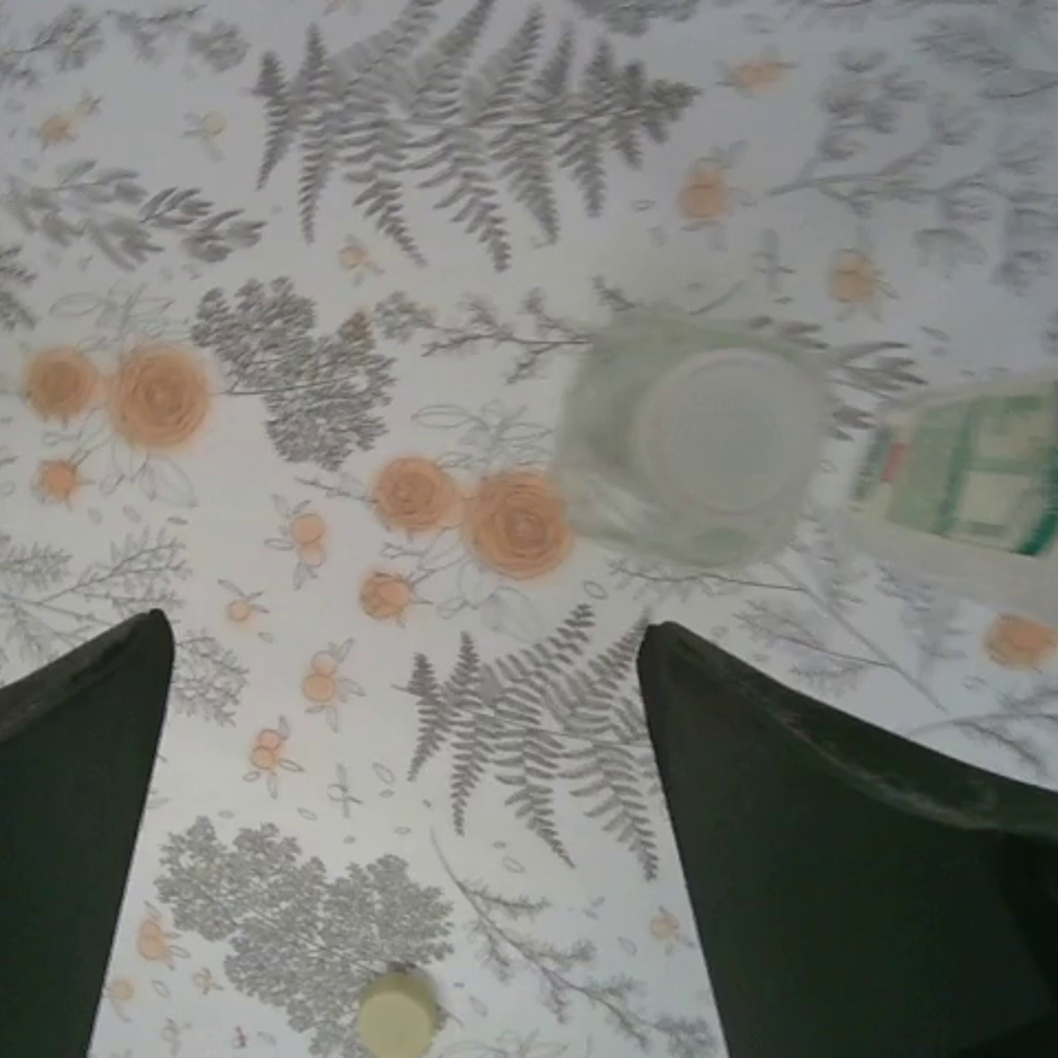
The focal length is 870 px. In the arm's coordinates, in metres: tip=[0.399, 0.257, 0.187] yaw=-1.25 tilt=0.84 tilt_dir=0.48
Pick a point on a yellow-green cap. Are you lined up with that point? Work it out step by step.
Yellow-green cap: pixel (400, 1015)
Going straight down, the gripper lands at: (492, 560)
Error right in the image: about -0.033 m
Error up in the image: about -0.176 m
Image right, in the arm's axes = (cos(yaw), sin(yaw)) = (cos(-1.25), sin(-1.25)) = (0.315, -0.949)
Image up, in the arm's axes = (-sin(yaw), cos(yaw)) = (0.949, 0.315)
Move = error right * image right + error up * image up = -0.033 * (0.315, -0.949) + (-0.176) * (0.949, 0.315) = (-0.177, -0.024) m
New position = tip + move = (0.399, 0.257) + (-0.177, -0.024) = (0.222, 0.233) m
Length of the move = sqrt((-0.177)^2 + (-0.024)^2) = 0.179 m
Lined up (within 0.02 m)? 0.179 >= 0.02, so no
